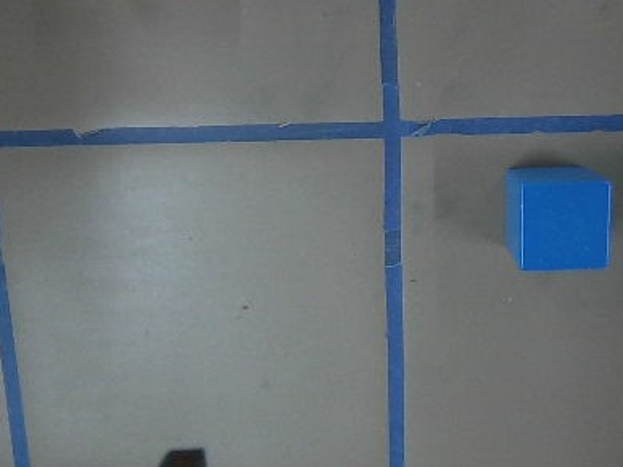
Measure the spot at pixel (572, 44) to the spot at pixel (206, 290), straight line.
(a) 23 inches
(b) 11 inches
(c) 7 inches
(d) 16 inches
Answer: b
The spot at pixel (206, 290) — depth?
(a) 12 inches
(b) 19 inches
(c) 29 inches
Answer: b
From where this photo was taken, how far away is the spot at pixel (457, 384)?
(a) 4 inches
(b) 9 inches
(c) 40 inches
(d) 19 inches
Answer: d
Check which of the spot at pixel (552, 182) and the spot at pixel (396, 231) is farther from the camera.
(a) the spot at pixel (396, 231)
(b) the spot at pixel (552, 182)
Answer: a
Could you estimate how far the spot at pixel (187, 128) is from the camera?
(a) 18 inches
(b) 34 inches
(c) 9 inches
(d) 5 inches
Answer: a
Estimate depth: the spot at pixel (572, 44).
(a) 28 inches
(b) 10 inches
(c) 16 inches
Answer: c
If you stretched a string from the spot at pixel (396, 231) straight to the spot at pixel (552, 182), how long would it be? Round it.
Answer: 4 inches
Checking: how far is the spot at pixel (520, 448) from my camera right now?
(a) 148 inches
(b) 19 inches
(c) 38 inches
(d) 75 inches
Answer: b
